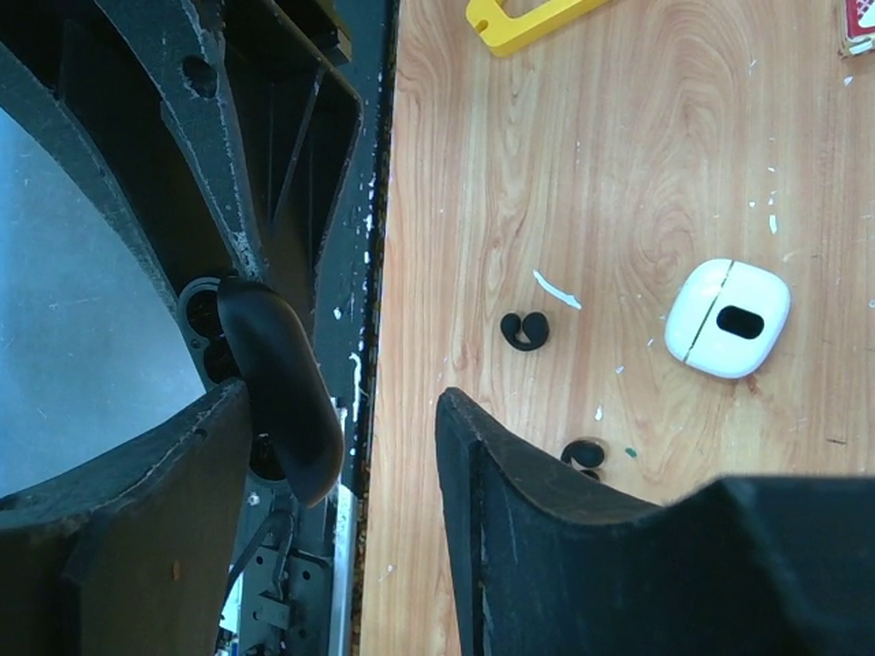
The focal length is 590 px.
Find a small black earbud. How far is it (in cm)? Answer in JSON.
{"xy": [535, 327], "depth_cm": 32.6}
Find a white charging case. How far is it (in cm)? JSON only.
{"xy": [732, 306], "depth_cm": 26.8}
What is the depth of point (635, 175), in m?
0.312
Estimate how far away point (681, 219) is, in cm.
30.1
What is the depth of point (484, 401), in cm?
34.8
